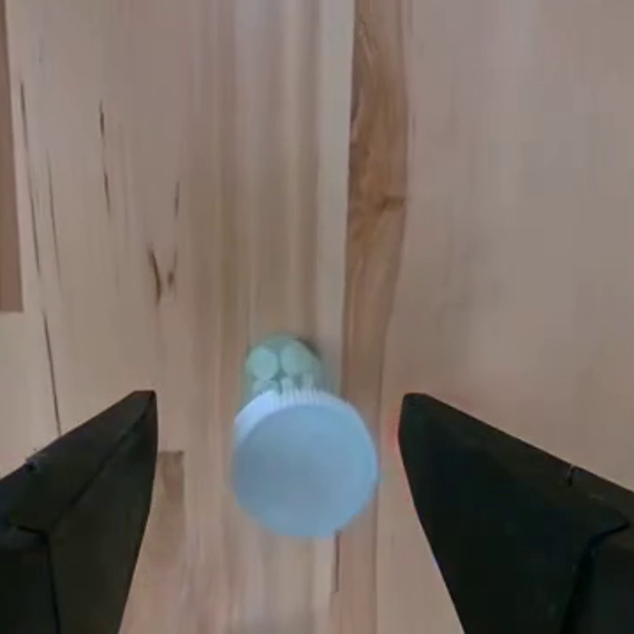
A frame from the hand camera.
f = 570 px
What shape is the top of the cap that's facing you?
The top of the cap is round.
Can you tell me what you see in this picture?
I see a small translucent greenish bottle with a pale cap and round white pieces inside, on a pale wooden surface between my two black gripper fingers.
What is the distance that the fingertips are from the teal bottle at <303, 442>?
About 0.007 meters from the teal bottle at <303, 442>.
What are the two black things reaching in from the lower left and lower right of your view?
Gripper fingers
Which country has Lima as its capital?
Peru
